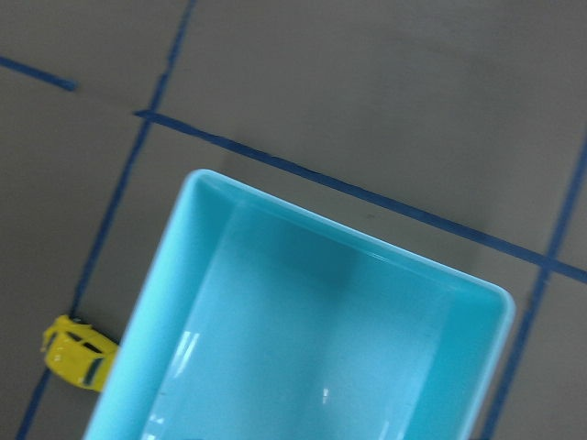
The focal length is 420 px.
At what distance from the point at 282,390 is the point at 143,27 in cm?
40.2

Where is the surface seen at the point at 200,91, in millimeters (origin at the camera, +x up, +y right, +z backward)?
(133, -98, -441)

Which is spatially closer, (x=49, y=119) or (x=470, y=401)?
(x=470, y=401)

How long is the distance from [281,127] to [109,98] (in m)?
0.190

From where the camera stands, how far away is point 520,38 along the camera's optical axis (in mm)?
404

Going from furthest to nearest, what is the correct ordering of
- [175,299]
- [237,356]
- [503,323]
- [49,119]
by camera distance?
[49,119], [237,356], [175,299], [503,323]

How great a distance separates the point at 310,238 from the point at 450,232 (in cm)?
13.1

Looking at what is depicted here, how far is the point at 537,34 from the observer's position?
1.318 ft

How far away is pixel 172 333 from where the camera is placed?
1.294 ft

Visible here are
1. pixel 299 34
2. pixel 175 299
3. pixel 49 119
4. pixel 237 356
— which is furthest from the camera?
pixel 49 119

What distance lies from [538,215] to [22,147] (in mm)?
531

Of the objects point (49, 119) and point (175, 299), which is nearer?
point (175, 299)

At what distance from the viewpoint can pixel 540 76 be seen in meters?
0.398

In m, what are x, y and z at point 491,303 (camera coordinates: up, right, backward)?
(-0.061, 0.141, -0.303)

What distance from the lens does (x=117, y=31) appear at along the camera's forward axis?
1.510ft

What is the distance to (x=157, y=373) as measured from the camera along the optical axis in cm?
39.2

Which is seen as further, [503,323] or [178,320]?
[178,320]

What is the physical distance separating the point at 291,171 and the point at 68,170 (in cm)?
24.0

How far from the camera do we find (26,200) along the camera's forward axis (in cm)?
45.5

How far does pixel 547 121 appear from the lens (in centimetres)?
39.3

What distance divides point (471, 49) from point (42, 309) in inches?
19.89

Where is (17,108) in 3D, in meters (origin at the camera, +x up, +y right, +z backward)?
(0.122, -0.306, -0.467)

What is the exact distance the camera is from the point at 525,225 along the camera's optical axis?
387 mm
